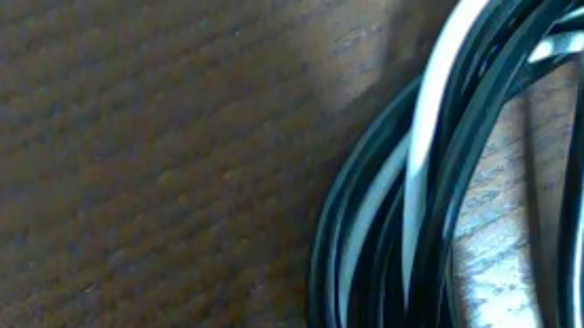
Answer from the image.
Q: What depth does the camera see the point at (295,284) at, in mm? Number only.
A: 102
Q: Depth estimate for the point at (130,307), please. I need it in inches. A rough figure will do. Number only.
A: 4
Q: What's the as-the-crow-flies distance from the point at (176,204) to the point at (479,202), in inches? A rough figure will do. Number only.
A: 2
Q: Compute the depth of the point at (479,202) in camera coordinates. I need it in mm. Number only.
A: 103
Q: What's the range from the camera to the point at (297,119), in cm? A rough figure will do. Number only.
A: 10
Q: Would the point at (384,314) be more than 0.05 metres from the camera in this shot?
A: yes
